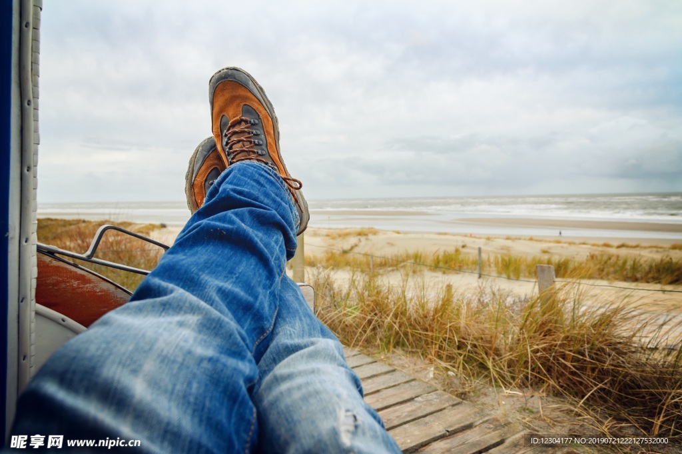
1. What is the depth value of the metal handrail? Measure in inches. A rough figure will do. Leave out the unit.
42
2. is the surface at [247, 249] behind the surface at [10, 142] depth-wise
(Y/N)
Y.
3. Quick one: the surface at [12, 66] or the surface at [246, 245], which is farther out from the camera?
surface at [246, 245]
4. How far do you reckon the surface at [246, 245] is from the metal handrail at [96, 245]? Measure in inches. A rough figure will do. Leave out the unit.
15
